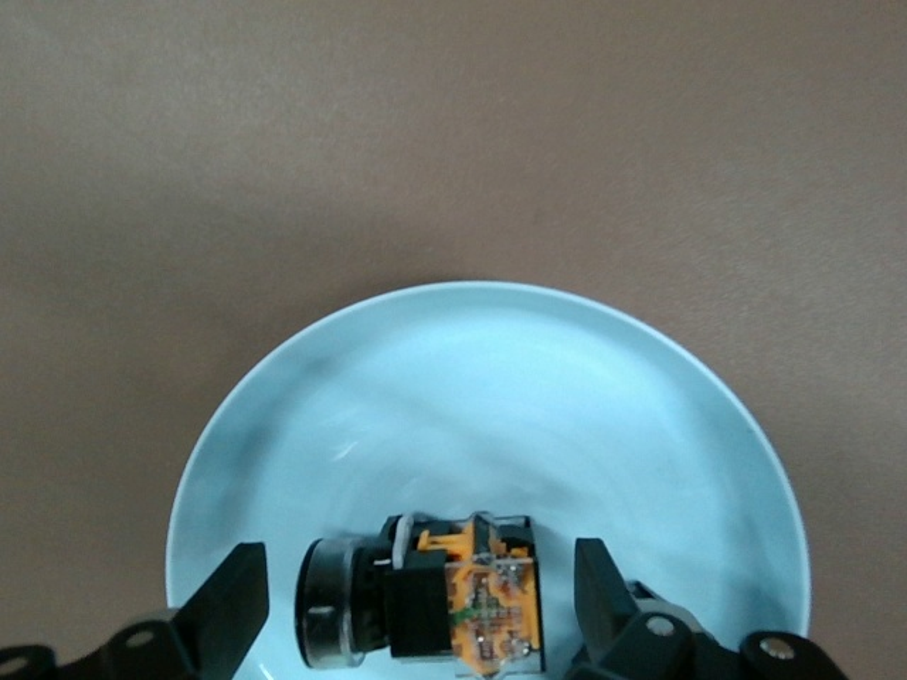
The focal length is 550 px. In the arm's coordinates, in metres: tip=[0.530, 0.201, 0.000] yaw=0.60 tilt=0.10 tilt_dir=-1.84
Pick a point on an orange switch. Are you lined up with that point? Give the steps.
Orange switch: pixel (424, 607)
Where the gripper would land: (423, 553)
Error right in the picture ~ 0.002 m
Error up in the picture ~ -0.005 m
Picture right, in the arm's axes = (cos(yaw), sin(yaw)) = (cos(0.60), sin(0.60)) = (0.825, 0.565)
Picture up, in the arm's axes = (-sin(yaw), cos(yaw)) = (-0.565, 0.825)
Move = error right * picture right + error up * picture up = 0.002 * (0.825, 0.565) + (-0.005) * (-0.565, 0.825) = (0.004, -0.003) m
Target = tip + move = (0.530, 0.201) + (0.004, -0.003) = (0.534, 0.198) m
Distance to move = sqrt(0.004**2 + (-0.003)**2) = 0.005 m
Lined up (within 0.02 m)? 0.005 < 0.02, so yes
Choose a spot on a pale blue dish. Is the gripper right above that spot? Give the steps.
Pale blue dish: pixel (496, 381)
Where the gripper would land: (423, 553)
Error right in the picture ~ 0.021 m
Error up in the picture ~ 0.051 m
Picture right, in the arm's axes = (cos(yaw), sin(yaw)) = (cos(0.60), sin(0.60)) = (0.825, 0.565)
Picture up, in the arm's axes = (-sin(yaw), cos(yaw)) = (-0.565, 0.825)
Move = error right * picture right + error up * picture up = 0.021 * (0.825, 0.565) + 0.051 * (-0.565, 0.825) = (-0.011, 0.054) m
Target = tip + move = (0.530, 0.201) + (-0.011, 0.054) = (0.519, 0.255) m
Distance to move = sqrt((-0.011)**2 + 0.054**2) = 0.055 m
Lined up (within 0.02 m)? 0.055 >= 0.02, so no
